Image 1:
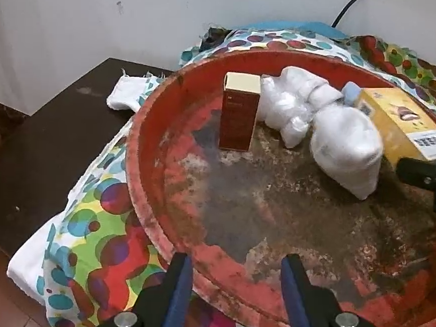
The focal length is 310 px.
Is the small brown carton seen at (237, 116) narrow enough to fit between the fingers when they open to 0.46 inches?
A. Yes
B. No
B

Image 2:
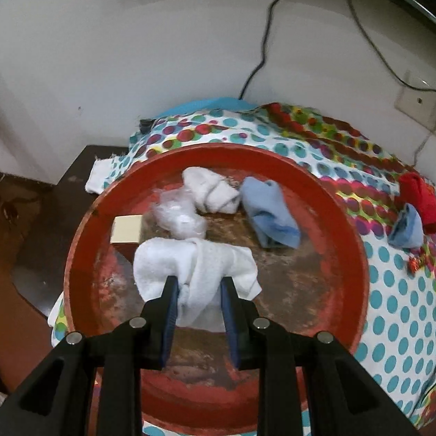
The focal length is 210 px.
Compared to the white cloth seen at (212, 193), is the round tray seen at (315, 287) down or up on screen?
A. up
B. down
B

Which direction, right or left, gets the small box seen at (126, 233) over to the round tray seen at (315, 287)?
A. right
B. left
A

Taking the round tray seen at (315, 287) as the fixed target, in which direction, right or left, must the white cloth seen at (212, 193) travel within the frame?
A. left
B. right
B

